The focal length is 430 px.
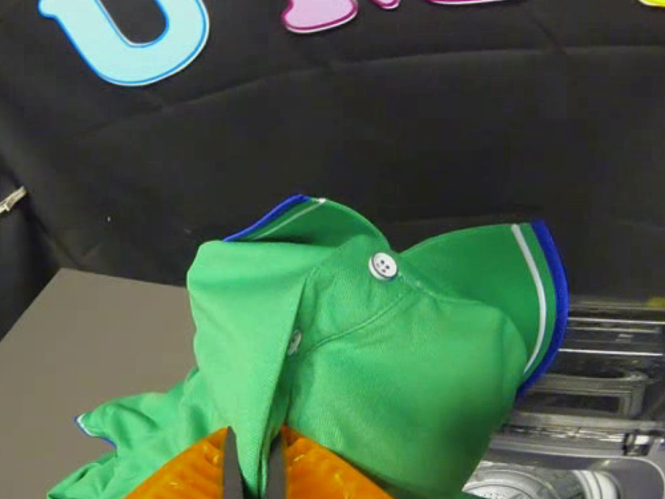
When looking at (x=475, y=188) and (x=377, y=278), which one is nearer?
(x=377, y=278)

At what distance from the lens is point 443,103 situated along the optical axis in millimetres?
601

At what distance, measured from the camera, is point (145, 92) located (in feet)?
2.14

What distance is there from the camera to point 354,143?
2.257ft

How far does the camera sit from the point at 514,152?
25.11 inches

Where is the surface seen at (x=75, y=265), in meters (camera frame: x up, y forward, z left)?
(-0.059, 1.130, 0.772)

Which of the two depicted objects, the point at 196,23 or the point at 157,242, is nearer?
the point at 196,23

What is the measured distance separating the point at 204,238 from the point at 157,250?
0.17m

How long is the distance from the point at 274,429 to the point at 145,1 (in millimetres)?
691

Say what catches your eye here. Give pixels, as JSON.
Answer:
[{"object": "flat grey floor panel", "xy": [60, 369]}]

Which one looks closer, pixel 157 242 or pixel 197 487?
pixel 197 487

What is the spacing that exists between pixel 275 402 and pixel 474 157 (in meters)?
0.63

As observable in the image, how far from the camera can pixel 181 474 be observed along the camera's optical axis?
10.3 centimetres

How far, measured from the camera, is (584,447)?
0.36 m

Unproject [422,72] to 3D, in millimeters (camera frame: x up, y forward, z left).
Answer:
(293, 569, -141)

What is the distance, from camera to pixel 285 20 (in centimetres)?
53.3

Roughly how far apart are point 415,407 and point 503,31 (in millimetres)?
580

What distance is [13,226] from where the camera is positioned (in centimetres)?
91.4
